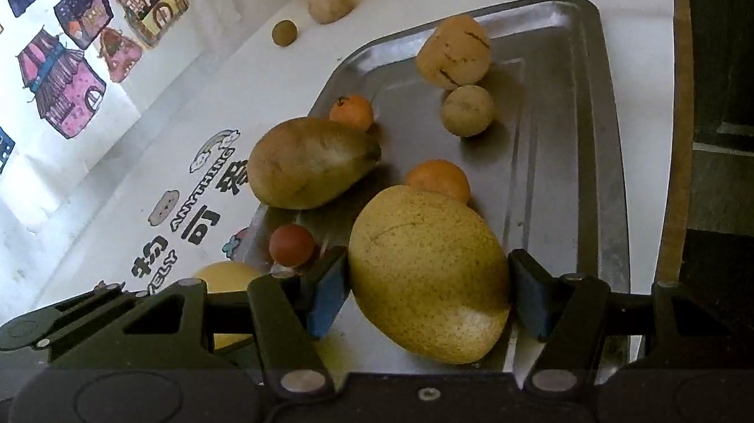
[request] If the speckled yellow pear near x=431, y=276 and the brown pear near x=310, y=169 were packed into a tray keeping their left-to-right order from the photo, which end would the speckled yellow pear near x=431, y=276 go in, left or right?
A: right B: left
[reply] A
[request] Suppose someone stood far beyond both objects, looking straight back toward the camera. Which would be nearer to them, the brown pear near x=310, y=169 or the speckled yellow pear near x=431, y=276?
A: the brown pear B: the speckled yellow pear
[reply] A
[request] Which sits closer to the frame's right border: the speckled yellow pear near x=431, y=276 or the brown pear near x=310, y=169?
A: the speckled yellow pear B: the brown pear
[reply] A
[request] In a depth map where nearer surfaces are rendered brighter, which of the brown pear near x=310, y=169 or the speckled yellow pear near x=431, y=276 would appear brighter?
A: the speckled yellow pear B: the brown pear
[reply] A
